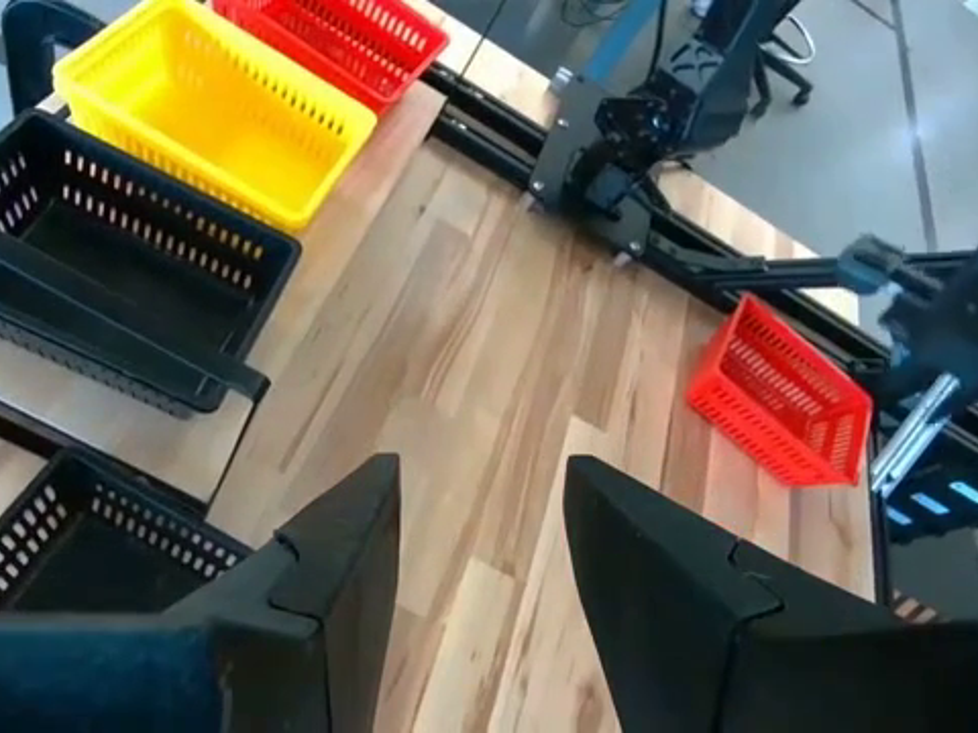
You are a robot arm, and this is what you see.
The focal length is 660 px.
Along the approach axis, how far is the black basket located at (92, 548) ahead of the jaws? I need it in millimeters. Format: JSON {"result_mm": 200}
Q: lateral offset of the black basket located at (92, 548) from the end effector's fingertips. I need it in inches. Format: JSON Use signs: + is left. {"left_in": 7.6}
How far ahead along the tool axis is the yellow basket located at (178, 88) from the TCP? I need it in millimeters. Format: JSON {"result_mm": 371}
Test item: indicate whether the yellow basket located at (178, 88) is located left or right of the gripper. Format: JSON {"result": "left"}
